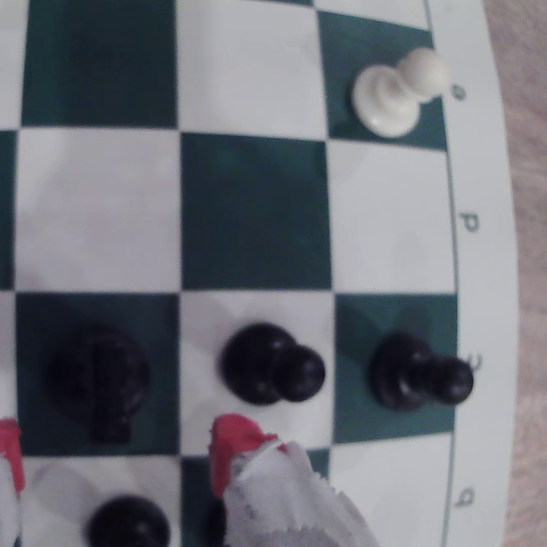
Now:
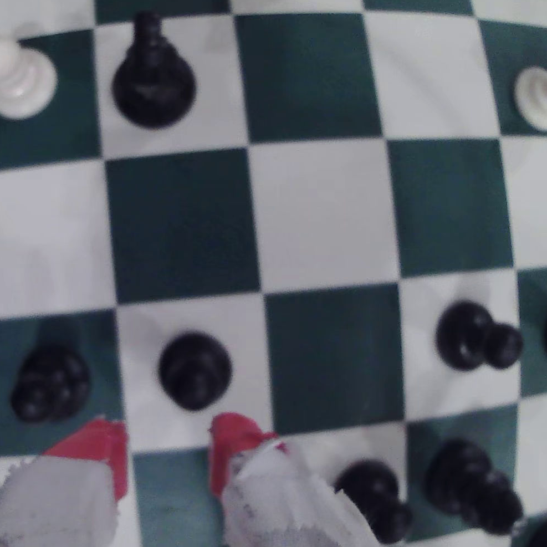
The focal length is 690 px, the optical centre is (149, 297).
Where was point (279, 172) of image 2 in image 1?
[48, 158]
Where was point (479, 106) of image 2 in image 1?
[305, 104]
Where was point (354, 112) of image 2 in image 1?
[148, 100]
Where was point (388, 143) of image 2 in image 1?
[183, 135]
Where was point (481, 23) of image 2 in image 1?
[321, 14]
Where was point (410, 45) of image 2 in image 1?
[229, 32]
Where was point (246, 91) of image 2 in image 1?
[29, 70]
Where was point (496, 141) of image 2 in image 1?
[322, 144]
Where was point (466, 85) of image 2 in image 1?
[292, 79]
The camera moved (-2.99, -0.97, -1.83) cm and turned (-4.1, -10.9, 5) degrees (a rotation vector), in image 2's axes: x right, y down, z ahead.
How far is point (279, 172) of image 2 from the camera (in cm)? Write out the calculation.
Same point in image 1: (48, 158)
Lens distortion: small
With the camera's turn undone = (48, 158) rotated by (4.1, 10.9, -5) degrees = (165, 111)
Shift in x = 165 - 279 = -114 px
Pixels from centre = 165 - 149 = 16 px
Depth = (focal length × move right - pixels from centre × move ahead) / shift = (690 × (-2.99) - 16 × (-1.83)) / (-114) = (-2063.1 - (-29.28)) / (-114) = -2033.82 / (-114) = 17.8 cm
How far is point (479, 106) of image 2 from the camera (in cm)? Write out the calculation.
Same point in image 1: (305, 104)
Lens distortion: too large to triangulate
Estimated depth ≈ 16.5 cm
